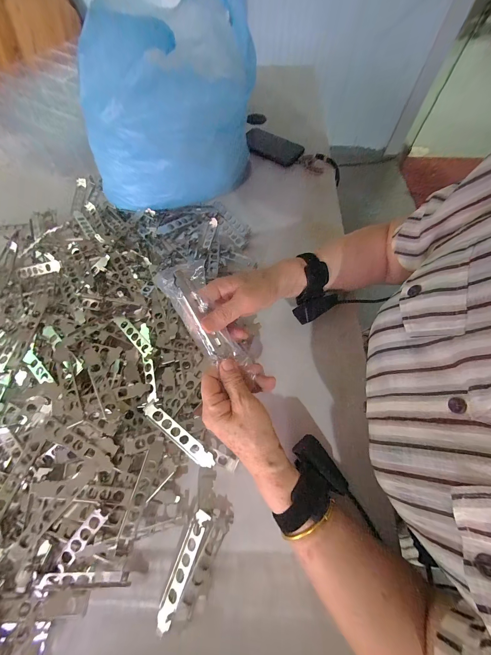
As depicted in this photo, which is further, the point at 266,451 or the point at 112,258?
the point at 112,258

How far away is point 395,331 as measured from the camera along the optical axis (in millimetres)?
261

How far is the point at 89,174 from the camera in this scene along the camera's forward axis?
58.2 cm

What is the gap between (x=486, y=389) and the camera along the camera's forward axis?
17.8 centimetres

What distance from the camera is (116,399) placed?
0.333 metres

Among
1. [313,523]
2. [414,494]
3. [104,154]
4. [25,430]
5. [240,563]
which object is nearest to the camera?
[414,494]

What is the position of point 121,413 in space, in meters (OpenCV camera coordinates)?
(-0.165, 0.114, 0.333)

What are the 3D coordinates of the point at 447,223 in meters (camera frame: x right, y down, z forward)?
(0.217, -0.111, 0.269)

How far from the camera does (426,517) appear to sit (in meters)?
0.205

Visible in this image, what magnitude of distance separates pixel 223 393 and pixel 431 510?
0.212m

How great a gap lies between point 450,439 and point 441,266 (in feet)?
0.509

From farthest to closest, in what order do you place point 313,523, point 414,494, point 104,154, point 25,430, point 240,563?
point 104,154, point 25,430, point 240,563, point 313,523, point 414,494

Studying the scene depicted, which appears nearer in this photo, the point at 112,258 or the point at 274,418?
the point at 274,418

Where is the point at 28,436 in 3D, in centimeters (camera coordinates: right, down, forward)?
(-28.7, 14.4, 33.2)

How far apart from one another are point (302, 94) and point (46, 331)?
2.896 ft

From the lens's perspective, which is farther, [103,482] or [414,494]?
[103,482]

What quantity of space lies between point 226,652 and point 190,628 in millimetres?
41

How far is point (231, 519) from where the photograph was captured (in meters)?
0.310

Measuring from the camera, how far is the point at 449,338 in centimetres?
21.5

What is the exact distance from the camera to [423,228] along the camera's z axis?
287 mm

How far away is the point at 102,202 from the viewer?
1.822 feet

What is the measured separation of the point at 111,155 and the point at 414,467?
0.593 m

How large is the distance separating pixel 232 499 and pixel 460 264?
1.186 ft
